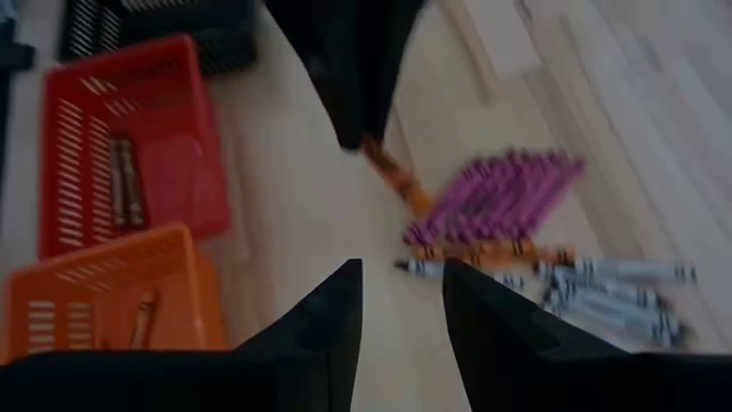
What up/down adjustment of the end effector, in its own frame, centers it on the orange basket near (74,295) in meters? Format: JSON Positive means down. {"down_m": 0.089}
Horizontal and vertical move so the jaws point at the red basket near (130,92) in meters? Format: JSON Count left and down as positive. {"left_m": 0.203, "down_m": -0.038}
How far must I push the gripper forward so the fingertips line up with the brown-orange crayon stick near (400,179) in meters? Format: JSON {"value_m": 0.058}
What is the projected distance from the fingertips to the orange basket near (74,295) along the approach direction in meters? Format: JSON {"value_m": 0.119}
